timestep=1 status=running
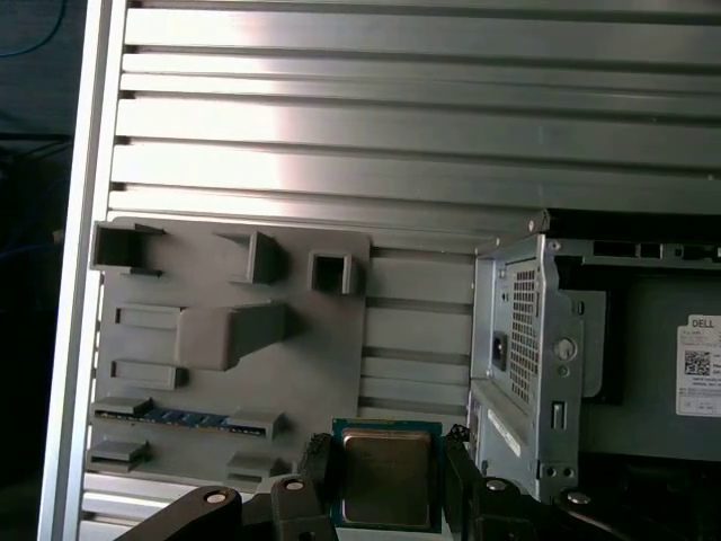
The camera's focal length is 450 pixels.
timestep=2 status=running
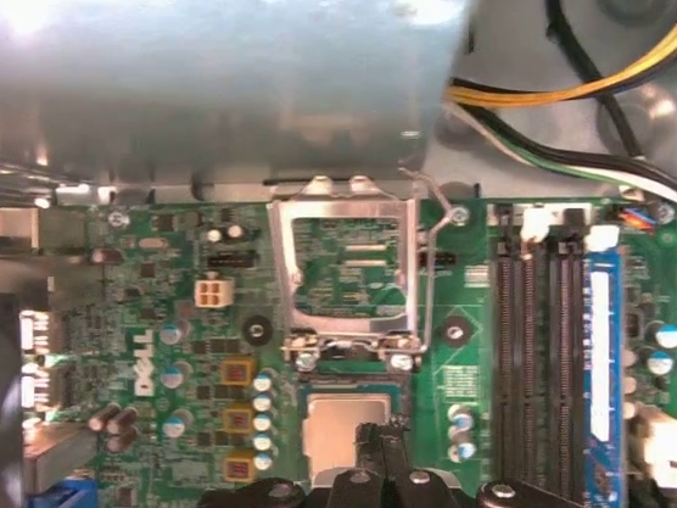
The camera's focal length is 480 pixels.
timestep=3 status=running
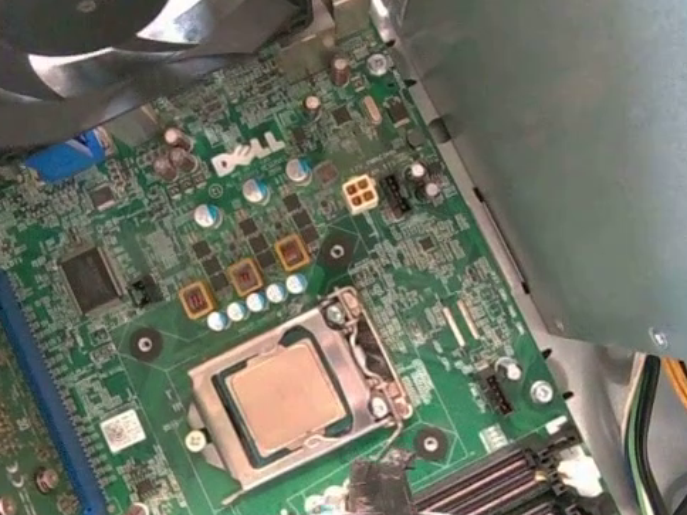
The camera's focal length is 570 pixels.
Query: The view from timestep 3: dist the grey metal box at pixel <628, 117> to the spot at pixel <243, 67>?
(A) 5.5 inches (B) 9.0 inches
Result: A
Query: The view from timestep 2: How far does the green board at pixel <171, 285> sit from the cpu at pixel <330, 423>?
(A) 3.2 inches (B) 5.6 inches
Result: A
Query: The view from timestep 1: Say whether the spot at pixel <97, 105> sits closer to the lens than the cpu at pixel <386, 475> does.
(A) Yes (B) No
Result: B
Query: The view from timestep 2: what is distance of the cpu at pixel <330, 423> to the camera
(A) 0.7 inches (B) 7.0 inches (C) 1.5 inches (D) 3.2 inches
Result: B
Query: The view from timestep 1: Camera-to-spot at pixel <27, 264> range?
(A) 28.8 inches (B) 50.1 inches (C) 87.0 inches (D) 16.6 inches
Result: B
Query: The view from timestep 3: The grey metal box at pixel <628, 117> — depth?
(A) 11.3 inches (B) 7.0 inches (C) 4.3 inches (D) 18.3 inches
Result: C
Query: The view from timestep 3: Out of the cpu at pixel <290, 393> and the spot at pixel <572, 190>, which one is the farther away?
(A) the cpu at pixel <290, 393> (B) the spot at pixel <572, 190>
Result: A
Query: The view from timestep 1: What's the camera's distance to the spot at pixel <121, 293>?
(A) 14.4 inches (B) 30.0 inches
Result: A
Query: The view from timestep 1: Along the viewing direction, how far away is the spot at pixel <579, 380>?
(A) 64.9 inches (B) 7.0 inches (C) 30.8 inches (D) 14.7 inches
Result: B
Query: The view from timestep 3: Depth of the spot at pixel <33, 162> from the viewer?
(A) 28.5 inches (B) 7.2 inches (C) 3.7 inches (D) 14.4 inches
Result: B
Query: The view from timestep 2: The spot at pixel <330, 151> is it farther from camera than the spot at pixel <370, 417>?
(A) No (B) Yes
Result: A
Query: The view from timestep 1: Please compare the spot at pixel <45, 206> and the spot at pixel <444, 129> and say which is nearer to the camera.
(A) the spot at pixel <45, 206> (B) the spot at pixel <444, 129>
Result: B
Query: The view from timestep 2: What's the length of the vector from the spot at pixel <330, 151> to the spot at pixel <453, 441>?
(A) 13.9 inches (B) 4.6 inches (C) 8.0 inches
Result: B
